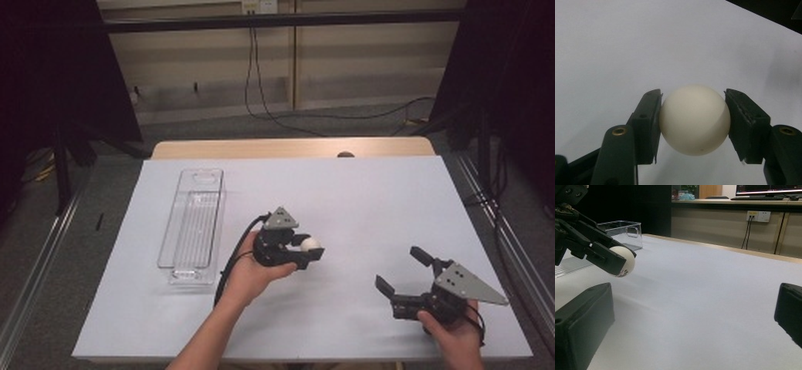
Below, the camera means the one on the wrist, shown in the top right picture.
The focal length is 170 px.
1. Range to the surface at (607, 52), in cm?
About 21.5 centimeters.
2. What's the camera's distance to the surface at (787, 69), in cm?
About 27.9 centimeters.
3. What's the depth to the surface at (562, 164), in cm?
About 5.3 centimeters.
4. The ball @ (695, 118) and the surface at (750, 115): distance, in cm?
About 2.2 centimeters.
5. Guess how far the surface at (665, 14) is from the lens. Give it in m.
About 0.306 meters.
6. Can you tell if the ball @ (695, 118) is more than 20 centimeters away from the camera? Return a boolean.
False
